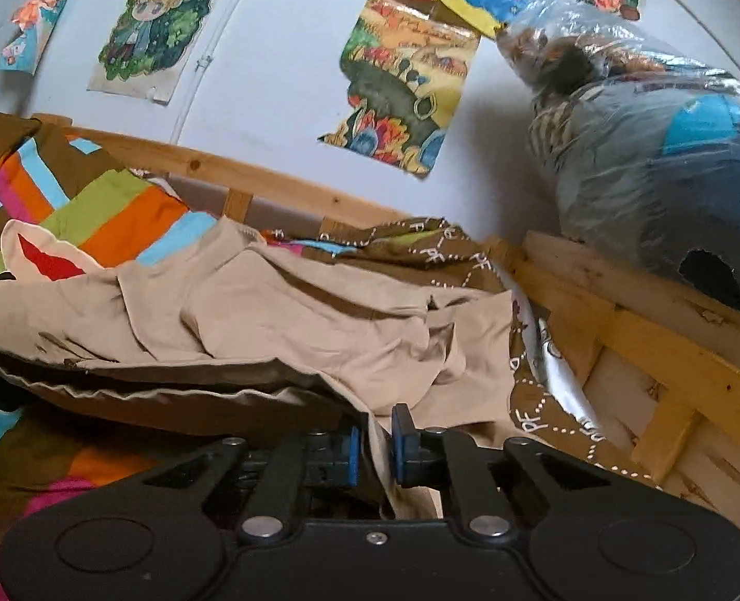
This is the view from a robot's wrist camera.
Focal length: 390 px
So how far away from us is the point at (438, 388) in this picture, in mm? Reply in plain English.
I'd estimate 361 mm.
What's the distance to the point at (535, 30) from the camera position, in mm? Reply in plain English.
That's 497 mm.
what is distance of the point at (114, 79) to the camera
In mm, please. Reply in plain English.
I'd say 636 mm.
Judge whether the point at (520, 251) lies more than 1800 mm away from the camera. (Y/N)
N
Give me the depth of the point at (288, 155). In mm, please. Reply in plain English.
I'd estimate 734 mm.
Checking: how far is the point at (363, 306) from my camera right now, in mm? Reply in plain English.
434 mm.
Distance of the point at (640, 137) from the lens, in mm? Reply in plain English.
353 mm or so.
